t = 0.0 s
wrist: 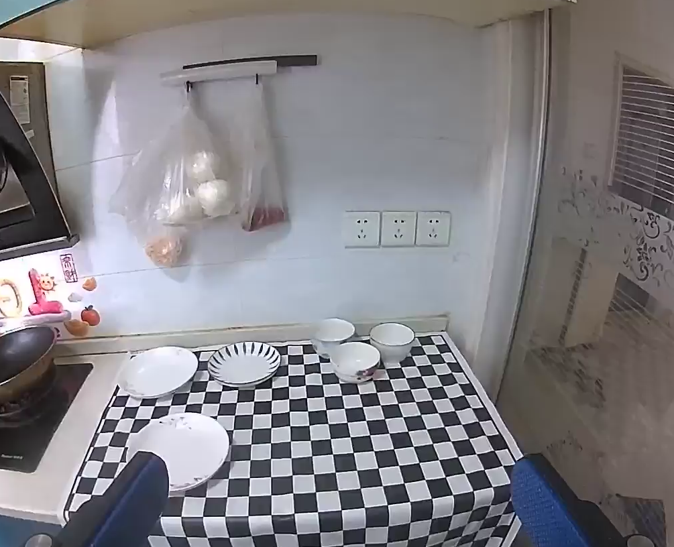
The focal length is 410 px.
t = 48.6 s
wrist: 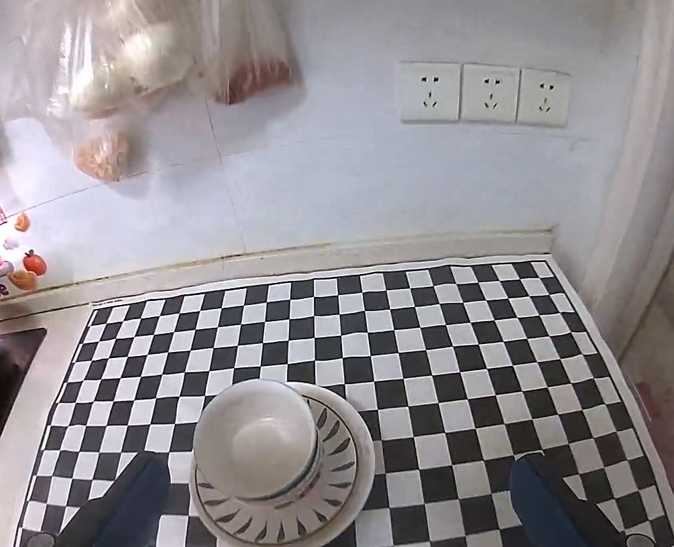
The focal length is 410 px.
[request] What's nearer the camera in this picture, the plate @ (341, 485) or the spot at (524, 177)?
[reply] The plate @ (341, 485)
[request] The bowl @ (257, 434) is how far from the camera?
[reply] 346 millimetres
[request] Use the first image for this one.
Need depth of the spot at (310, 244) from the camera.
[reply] 1033 millimetres
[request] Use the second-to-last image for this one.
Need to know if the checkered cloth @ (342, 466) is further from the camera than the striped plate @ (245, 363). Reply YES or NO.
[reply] NO
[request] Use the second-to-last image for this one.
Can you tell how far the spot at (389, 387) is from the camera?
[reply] 924 millimetres
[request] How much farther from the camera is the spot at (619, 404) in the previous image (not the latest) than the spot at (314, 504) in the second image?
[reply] 212 millimetres
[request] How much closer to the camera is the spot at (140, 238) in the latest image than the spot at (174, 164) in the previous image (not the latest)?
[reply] 167 millimetres
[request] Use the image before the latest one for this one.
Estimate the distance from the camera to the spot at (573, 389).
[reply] 710 millimetres
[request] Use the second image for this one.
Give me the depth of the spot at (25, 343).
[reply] 647 millimetres
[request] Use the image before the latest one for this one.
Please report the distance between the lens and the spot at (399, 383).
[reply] 942 millimetres
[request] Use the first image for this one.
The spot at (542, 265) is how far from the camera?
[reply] 835 millimetres
